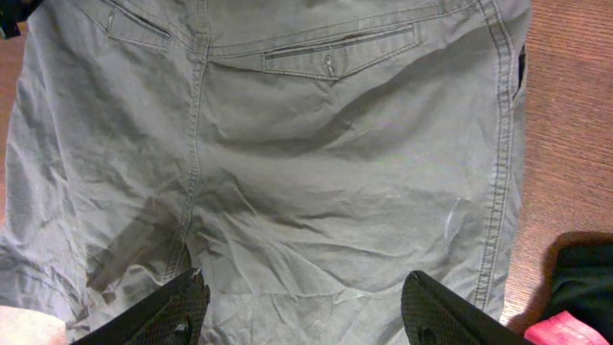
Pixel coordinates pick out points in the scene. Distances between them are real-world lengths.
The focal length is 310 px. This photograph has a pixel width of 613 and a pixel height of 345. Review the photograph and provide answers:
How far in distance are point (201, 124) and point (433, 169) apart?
229 mm

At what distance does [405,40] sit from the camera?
0.869ft

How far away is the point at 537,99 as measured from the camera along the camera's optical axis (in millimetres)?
248

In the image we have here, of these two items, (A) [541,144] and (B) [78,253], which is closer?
(A) [541,144]

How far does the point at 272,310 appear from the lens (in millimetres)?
326

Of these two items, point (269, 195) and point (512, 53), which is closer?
point (512, 53)

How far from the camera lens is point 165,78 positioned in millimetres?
323

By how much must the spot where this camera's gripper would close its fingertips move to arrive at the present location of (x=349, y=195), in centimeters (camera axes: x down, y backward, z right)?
(-1.3, -19.8, 4.3)

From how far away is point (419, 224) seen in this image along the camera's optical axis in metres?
0.28

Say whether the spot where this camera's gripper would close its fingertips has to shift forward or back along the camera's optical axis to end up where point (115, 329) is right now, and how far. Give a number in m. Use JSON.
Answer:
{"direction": "back", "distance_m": 0.037}

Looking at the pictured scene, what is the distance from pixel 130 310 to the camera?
6.6 centimetres

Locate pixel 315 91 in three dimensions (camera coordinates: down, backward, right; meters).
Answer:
(-0.074, -0.289, 0.011)

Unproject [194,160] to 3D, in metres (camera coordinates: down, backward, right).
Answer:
(-0.012, -0.327, -0.114)

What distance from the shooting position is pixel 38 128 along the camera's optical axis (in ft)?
1.21

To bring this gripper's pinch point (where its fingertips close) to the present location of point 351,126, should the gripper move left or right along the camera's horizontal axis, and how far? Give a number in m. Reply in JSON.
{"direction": "right", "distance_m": 0.043}

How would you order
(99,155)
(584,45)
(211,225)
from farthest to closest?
(99,155) > (211,225) > (584,45)

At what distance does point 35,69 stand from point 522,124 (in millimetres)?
508

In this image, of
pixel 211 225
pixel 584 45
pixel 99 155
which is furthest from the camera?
pixel 99 155

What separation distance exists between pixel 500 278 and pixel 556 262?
0.148ft

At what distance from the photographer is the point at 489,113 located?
0.26 meters

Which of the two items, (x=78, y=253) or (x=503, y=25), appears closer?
(x=503, y=25)

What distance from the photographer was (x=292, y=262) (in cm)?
31.5

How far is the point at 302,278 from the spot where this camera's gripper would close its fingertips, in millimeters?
231

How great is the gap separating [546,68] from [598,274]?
167 millimetres

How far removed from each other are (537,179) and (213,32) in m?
0.32

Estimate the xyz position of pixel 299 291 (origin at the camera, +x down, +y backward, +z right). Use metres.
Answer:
(0.123, -0.316, -0.005)

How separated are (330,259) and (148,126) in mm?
238
